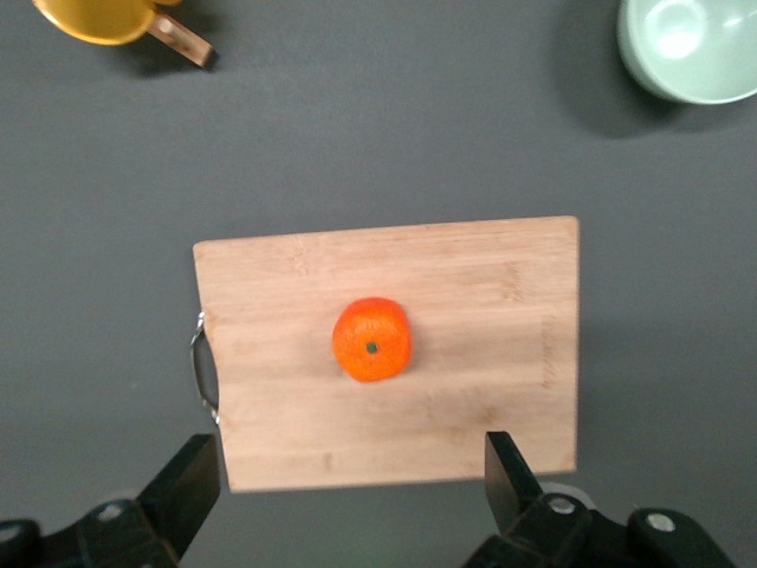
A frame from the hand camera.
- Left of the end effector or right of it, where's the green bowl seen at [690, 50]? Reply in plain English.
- The green bowl seen at [690, 50] is positioned to the gripper's right.
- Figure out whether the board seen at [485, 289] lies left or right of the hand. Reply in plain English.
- With respect to the fingers, the board seen at [485, 289] is located on the right.
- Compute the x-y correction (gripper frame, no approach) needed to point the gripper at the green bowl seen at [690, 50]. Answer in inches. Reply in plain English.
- To line the gripper up with the green bowl seen at [690, 50] in its own frame, it should move 10.1 in to the right and 9.2 in up.
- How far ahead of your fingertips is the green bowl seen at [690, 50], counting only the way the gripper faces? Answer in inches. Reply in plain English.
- The axial distance from the jaws to the green bowl seen at [690, 50] is 8.7 in.
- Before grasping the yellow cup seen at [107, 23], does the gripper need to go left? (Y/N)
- Y
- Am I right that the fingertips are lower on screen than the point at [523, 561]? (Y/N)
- N.
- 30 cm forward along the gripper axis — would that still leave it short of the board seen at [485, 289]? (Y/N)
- N
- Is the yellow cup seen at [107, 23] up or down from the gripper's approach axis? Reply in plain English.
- To aim directly at the yellow cup seen at [107, 23], the end effector must shift, in its own frame, up.
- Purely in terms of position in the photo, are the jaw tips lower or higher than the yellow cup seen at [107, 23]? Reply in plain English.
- In the photo, the jaw tips appear lower than the yellow cup seen at [107, 23].
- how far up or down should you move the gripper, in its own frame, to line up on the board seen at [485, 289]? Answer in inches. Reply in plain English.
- The TCP, moving up or down in the tool frame to center on the board seen at [485, 289], needs to go 1.6 in up.
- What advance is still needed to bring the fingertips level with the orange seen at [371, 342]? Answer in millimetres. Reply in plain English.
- Along the gripper's pointing direction, the orange seen at [371, 342] lies ahead of the fingertips by 189 mm.
